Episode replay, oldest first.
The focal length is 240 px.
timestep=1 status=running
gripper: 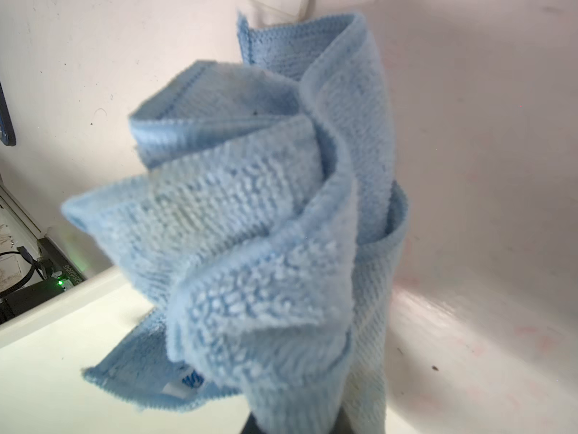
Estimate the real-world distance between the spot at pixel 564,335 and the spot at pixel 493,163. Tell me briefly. The distance is about 5.9cm.
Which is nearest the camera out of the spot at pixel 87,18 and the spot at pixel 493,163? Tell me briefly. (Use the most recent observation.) The spot at pixel 493,163, I think.
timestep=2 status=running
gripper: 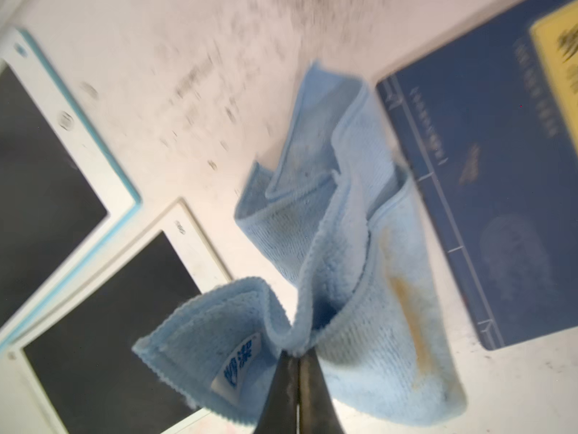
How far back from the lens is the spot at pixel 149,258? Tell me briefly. It's 21.2cm away.
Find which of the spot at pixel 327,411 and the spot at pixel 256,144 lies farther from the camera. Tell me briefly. The spot at pixel 256,144, it's more distant.
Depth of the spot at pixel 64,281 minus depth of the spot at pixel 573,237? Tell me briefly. It's 8.3cm farther away.
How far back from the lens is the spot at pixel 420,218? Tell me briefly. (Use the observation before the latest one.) Roughly 9.2cm from the viewpoint.
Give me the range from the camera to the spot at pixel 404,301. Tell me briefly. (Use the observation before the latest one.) About 10.5cm from the camera.
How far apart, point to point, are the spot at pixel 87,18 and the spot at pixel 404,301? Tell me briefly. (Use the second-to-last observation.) I'd say 25.0cm.
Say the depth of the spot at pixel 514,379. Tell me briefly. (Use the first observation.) Roughly 9.1cm from the viewpoint.
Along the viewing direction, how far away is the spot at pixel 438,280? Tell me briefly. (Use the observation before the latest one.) The camera is 9.5cm from the spot at pixel 438,280.
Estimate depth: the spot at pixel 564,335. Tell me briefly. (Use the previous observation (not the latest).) I'd say 7.9cm.
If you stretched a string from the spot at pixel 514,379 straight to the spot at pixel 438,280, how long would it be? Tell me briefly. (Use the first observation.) roughly 4.3cm
